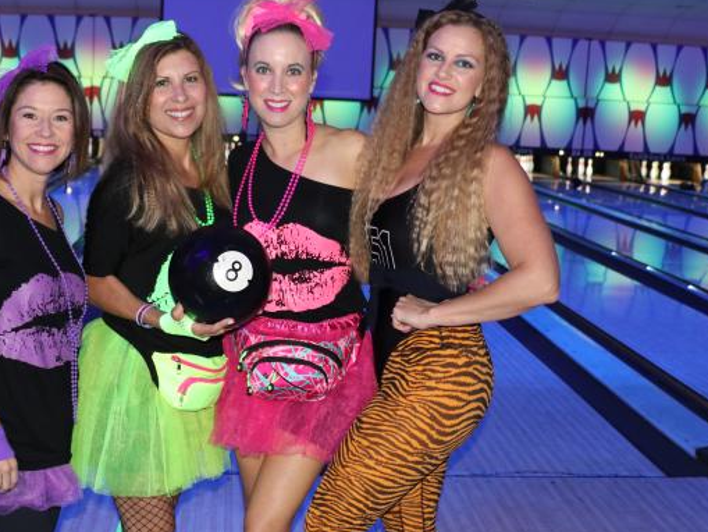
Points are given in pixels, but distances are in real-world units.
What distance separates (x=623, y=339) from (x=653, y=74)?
993cm

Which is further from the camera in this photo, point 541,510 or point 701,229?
point 701,229

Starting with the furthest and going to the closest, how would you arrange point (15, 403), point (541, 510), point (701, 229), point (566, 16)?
1. point (566, 16)
2. point (701, 229)
3. point (541, 510)
4. point (15, 403)

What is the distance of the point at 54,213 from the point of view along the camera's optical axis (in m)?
1.50

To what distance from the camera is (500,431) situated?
2.92 meters

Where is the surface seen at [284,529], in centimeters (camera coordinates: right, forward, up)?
(-12, 146, -44)

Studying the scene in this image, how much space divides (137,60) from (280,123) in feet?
0.93

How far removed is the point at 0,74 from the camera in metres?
1.45

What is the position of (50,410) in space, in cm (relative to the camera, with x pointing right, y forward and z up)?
(-51, 140, -24)

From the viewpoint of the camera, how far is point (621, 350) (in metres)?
3.96

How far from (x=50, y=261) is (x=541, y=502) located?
157cm

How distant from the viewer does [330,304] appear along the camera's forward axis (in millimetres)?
1539

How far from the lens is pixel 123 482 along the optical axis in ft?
4.92

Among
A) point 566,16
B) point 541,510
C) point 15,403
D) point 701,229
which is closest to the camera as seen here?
point 15,403

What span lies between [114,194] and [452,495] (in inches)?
54.9

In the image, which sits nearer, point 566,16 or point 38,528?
point 38,528

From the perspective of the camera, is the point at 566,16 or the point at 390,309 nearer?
the point at 390,309

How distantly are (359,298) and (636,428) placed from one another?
178cm

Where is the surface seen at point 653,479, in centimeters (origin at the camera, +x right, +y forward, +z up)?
(85, 259, -61)

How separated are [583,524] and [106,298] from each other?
4.71ft

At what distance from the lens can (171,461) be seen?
1.54 m

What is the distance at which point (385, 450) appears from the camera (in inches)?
55.8

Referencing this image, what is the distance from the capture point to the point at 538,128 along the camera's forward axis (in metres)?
13.0
